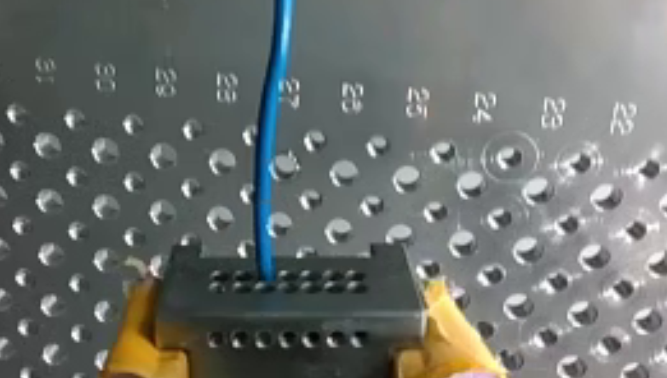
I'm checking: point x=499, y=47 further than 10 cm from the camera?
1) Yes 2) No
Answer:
1) Yes
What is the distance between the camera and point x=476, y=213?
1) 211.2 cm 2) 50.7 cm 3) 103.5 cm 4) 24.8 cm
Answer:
4) 24.8 cm
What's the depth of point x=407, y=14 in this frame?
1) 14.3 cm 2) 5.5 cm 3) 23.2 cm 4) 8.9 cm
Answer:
3) 23.2 cm
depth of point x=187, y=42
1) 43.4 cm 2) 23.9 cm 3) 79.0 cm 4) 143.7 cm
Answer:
2) 23.9 cm
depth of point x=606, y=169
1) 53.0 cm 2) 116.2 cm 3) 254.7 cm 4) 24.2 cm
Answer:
4) 24.2 cm
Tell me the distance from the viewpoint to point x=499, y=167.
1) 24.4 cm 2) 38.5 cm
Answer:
1) 24.4 cm
